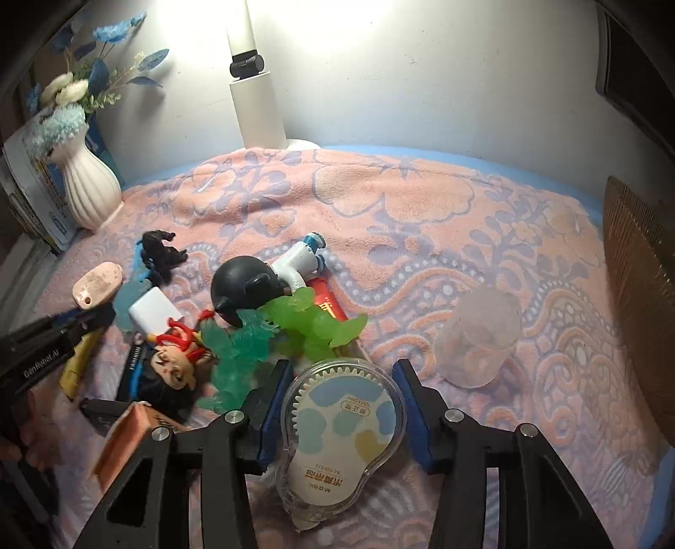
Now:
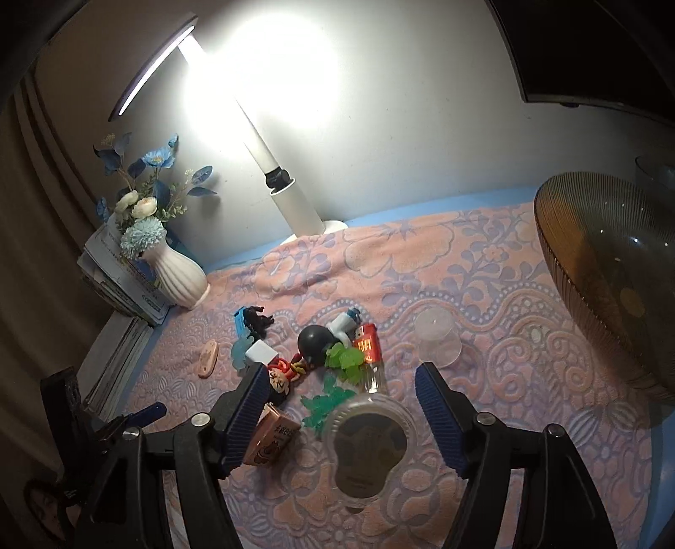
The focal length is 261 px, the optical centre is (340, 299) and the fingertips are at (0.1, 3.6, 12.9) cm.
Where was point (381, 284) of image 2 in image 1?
[367, 229]
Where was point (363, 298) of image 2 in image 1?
[339, 244]
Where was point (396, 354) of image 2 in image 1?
[398, 352]
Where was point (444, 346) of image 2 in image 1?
[477, 351]
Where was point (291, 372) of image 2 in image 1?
[196, 349]
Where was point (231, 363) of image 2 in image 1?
[112, 321]
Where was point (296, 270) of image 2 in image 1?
[236, 188]
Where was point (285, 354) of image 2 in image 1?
[195, 316]
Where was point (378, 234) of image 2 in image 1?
[367, 163]
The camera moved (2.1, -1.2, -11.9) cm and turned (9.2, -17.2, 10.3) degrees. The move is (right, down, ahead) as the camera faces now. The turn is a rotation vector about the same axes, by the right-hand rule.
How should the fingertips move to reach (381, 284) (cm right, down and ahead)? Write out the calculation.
Same point in image 1: (367, 229)
Lens distortion: small
Corrected for the turn = (367, 229) rotated by (-9.2, 17.2, -10.3) degrees = (439, 258)
Shift in x = 439 − 381 = 58 px
Pixels from centre = 439 − 340 = 99 px
Depth = (focal length × move right − pixels from centre × move ahead) ÷ shift = (261 × 2.1 − 99 × (-11.9)) ÷ 58 = (548.1 − (-1178.1)) ÷ 58 = 1726.2 ÷ 58 = 29.8 cm
Right of the camera = (x − centre x) × depth ÷ focal length = (381 − 340) × 29.8 ÷ 261 = 4.7 cm
Down from the camera = (y − centre y) × depth ÷ focal length = (284 − 299) × 29.8 ÷ 261 = -1.7 cm
From the fingertips = (right, down, depth) − fingertips = (4.7, -1.7, 29.8) − (0.1, 3.6, 12.9) = (4.6, -5.3, 16.9) cm
If I closed now, would that point be between the fingertips? no
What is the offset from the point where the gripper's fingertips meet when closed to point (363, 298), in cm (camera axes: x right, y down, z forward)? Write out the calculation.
Same point in image 1: (339, 244)
Lens distortion: small
Corrected for the turn = (339, 244) rotated by (-9.2, 17.2, -10.3) degrees = (412, 279)
Shift in x = 412 − 363 = 49 px
Pixels from centre = 412 − 340 = 72 px
Depth = (focal length × move right − pixels from centre × move ahead) ÷ shift = (261 × 2.1 − 72 × (-11.9)) ÷ 49 = (548.1 − (-856.8)) ÷ 49 = 1404.9 ÷ 49 = 28.7 cm
Right of the camera = (x − centre x) × depth ÷ focal length = (363 − 340) × 28.7 ÷ 261 = 2.5 cm
Down from the camera = (y − centre y) × depth ÷ focal length = (298 − 299) × 28.7 ÷ 261 = -0.1 cm
From the fingertips = (right, down, depth) − fingertips = (2.5, -0.1, 28.7) − (0.1, 3.6, 12.9) = (2.4, -3.7, 15.8) cm
If I closed now, would that point be between the fingertips? no
